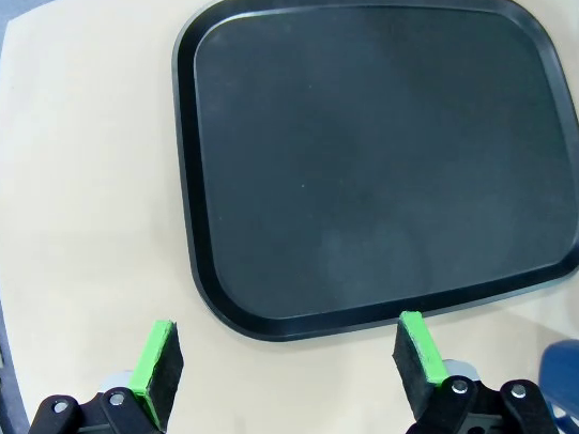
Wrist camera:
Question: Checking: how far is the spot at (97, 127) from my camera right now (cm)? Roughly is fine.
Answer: 27 centimetres

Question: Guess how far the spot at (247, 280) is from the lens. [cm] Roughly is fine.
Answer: 26 centimetres

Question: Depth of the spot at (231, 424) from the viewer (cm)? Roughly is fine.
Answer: 26 centimetres

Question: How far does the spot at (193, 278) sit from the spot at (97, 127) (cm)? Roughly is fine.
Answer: 14 centimetres

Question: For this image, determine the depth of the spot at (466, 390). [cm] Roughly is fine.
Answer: 9 centimetres

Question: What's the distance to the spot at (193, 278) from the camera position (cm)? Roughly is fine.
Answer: 25 centimetres

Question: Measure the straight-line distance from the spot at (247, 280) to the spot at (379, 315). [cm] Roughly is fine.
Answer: 10 centimetres

